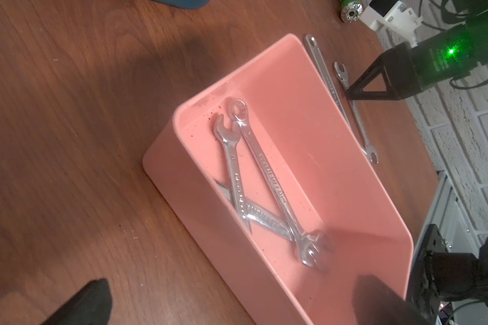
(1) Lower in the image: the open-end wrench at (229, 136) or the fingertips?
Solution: The fingertips.
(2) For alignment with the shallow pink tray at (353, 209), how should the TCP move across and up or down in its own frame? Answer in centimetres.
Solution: 12.6 centimetres right and 10.9 centimetres down.
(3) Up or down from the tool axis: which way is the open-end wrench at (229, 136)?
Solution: Down.
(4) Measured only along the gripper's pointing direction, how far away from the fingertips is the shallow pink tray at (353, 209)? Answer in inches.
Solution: 6.1 inches.
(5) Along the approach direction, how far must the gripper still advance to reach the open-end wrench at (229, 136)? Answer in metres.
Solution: 0.162 metres.
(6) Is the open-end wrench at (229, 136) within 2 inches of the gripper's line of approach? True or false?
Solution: True.
